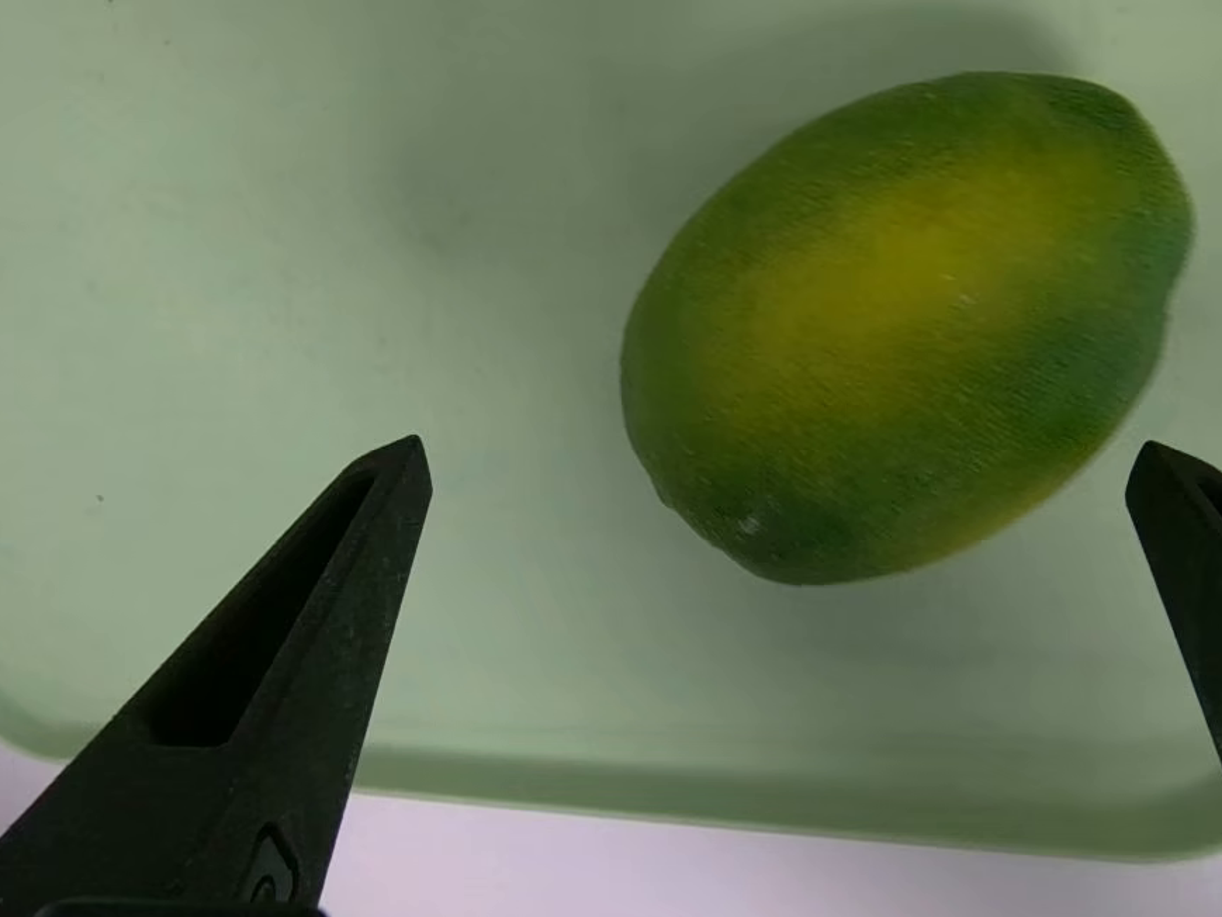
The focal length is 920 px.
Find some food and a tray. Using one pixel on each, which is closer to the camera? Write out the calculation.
Food: pixel (892, 346), depth ≈ 10.8 cm
Tray: pixel (217, 241), depth ≈ 19.8 cm
Comparison: 10.8 < 19.8
Answer: food
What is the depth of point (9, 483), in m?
0.25
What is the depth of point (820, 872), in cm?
23.5
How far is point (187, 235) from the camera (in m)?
0.20
